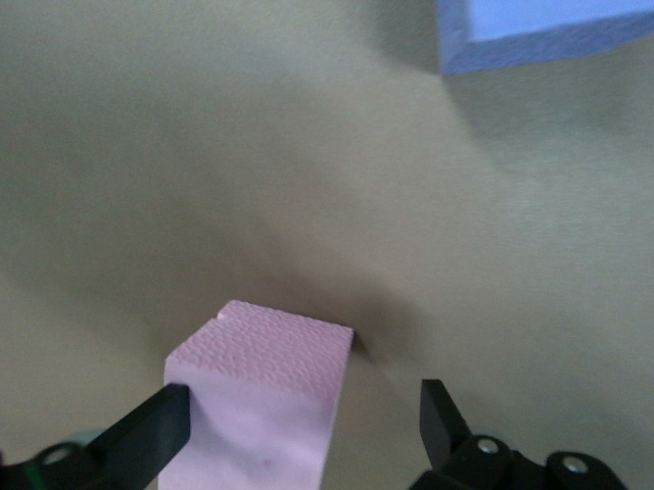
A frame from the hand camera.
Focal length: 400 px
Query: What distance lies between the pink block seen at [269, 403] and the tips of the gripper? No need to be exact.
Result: 0.04 metres
